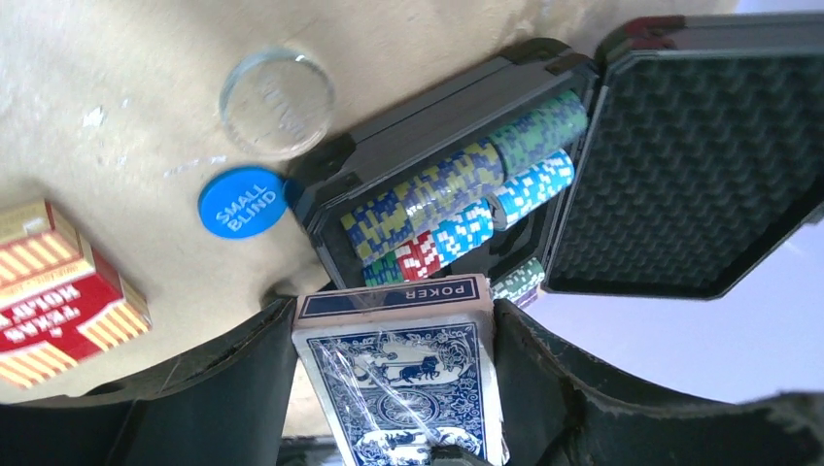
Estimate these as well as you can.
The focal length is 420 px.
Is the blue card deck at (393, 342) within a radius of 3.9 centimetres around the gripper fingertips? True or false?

True

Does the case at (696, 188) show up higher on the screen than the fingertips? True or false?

True

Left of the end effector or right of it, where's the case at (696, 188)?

Right

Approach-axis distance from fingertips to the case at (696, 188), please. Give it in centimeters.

20.2 centimetres

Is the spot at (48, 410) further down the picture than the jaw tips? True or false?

True

